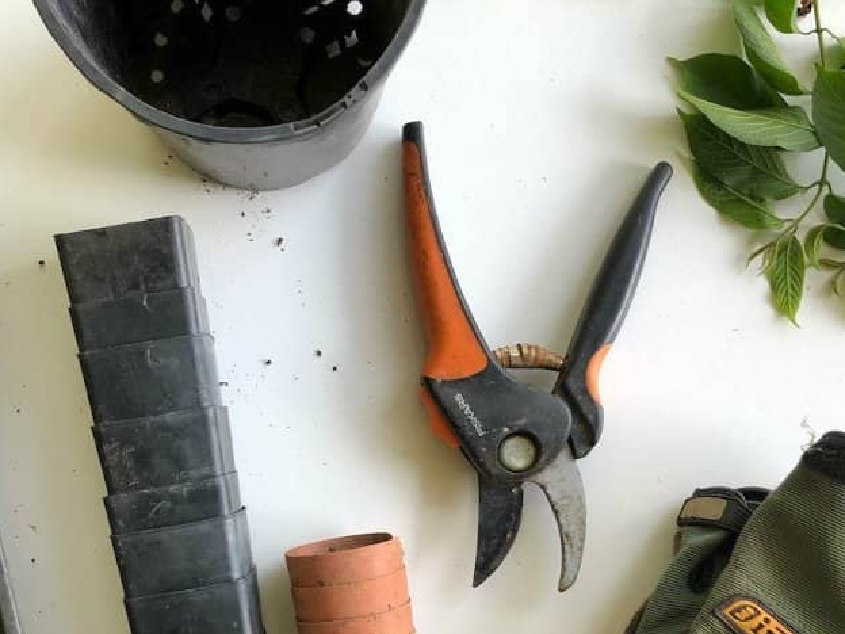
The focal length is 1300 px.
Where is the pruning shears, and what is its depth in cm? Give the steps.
Pixel: (509, 404)
Edges: (420, 123), (558, 587)
Size in the image = sqrt((558 - 420)^2 + (587 - 123)^2) = 484 px
Physical size ≈ 20.3 cm
Distance from the camera = focal length * physical size / size in the image = 1300 * 20.3 / 484 = 54.5 cm
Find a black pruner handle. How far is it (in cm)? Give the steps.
Pixel: (608, 314)
Edges: (573, 453), (660, 163)
Size in the image = sqrt((660 - 573)^2 + (453 - 163)^2) = 303 px
Physical size ≈ 12.8 cm
Distance from the camera = focal length * physical size / size in the image = 1300 * 12.8 / 303 = 54.9 cm
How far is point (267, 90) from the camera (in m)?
0.565
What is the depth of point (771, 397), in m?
0.574
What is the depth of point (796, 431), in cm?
57.4
